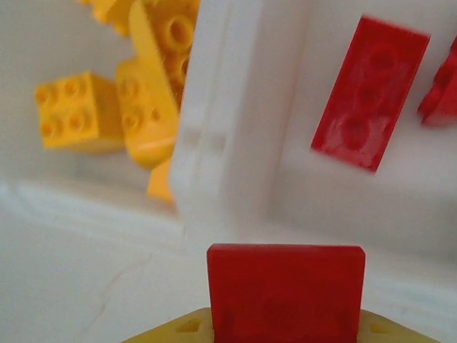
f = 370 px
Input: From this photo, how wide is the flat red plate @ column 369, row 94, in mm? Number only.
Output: 31
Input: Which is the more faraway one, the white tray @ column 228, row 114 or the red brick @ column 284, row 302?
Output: white tray
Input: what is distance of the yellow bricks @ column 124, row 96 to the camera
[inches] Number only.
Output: 7.3
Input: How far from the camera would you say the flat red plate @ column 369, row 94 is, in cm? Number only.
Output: 16.0
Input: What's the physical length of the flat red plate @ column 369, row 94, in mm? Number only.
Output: 62
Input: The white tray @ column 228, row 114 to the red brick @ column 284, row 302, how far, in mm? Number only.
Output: 68
